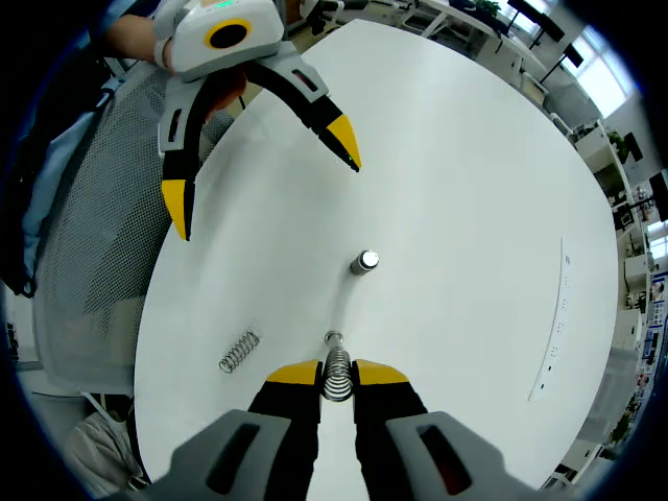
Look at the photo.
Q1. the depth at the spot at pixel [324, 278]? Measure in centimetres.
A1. 21.4 cm

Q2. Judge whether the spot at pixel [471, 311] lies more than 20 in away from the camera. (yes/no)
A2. no

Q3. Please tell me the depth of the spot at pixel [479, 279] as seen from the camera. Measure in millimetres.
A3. 224 mm

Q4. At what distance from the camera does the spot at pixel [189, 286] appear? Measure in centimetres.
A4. 20.2 cm

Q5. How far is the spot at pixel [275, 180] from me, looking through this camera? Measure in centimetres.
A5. 22.8 cm

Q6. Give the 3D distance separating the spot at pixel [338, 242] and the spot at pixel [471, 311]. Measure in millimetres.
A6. 172 mm

